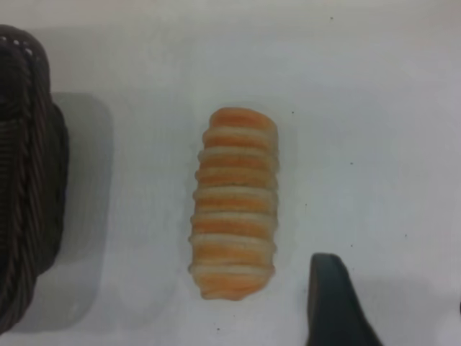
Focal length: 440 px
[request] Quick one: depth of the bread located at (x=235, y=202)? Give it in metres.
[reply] Depth: 0.309 metres.
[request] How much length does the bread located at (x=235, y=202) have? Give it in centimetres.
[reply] It comes to about 14.1 centimetres.
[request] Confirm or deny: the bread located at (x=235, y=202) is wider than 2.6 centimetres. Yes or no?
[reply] Yes.
